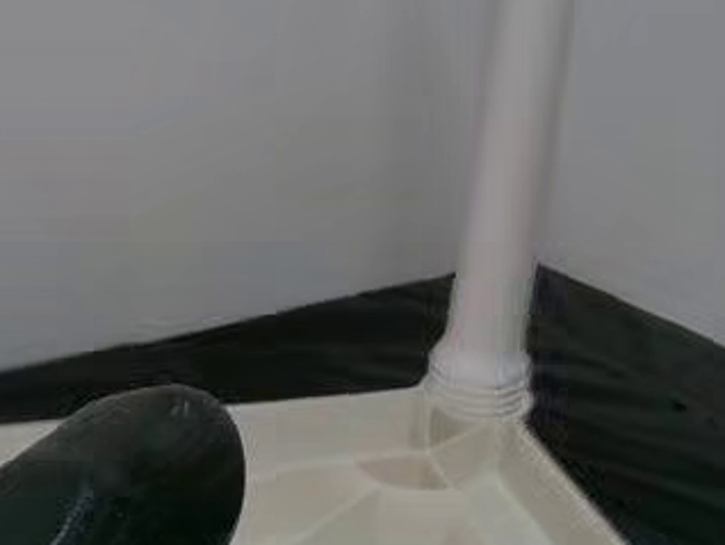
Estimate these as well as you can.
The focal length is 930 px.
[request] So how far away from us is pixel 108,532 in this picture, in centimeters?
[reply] Close to 6.9 cm.
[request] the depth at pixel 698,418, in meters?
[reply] Depth: 0.534 m.
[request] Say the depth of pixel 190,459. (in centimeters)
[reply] Around 8.9 cm.
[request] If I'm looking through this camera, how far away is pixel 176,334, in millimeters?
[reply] It's about 594 mm away.
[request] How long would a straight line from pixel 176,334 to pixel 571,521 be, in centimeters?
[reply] roughly 29.5 cm
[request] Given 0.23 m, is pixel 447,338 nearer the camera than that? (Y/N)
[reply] N
